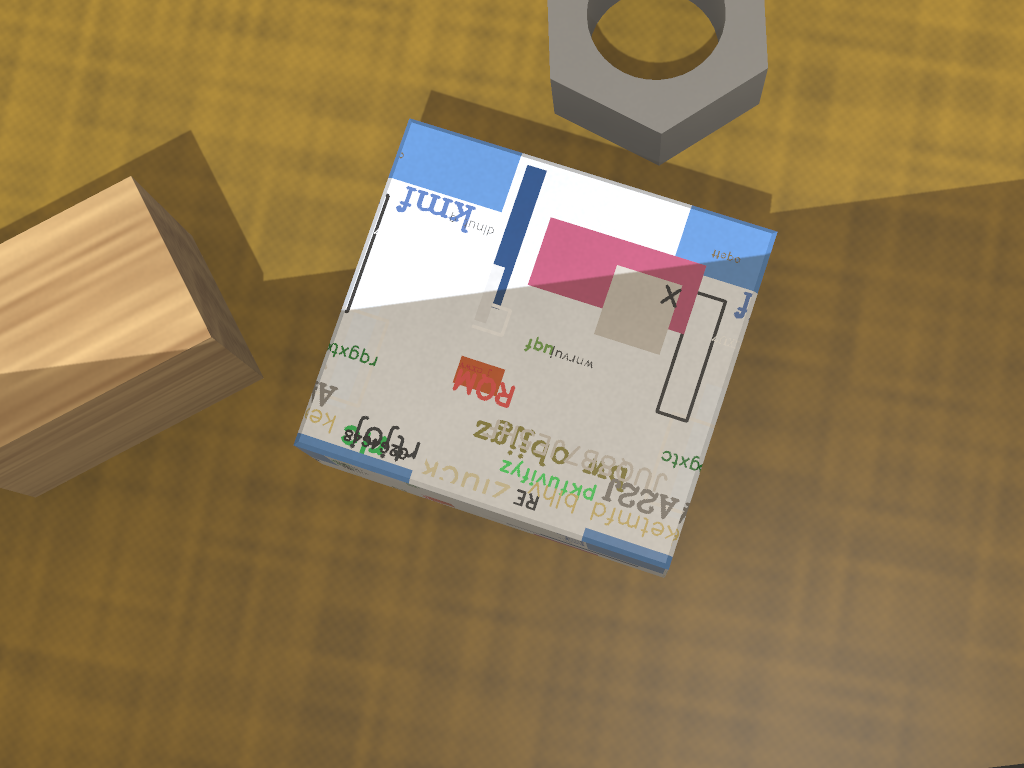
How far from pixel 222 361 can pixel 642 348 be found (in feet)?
0.238

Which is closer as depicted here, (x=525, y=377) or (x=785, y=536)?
(x=525, y=377)

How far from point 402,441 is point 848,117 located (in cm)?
10.7

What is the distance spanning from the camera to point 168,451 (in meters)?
0.323

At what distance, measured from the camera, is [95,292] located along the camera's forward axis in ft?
0.936

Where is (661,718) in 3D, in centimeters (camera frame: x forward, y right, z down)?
(31.0, 2.7, 6.0)

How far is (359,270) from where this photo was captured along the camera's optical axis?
0.968 ft

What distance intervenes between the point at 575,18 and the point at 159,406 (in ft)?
0.331

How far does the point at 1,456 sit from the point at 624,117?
122mm

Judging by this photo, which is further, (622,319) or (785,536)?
(785,536)

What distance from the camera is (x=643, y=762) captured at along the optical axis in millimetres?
309

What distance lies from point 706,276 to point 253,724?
0.115 metres

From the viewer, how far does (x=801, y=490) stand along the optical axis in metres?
0.315

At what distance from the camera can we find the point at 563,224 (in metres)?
0.294

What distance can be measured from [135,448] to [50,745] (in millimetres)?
56

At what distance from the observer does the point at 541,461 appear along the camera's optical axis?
28.8 centimetres

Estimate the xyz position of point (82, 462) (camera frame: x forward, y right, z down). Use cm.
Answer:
(31.7, -7.8, 1.4)

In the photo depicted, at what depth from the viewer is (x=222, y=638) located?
317 mm

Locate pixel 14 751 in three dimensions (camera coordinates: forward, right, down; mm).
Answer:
(316, -91, 67)

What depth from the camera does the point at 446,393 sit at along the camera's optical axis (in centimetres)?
29.1

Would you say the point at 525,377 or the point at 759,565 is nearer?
the point at 525,377
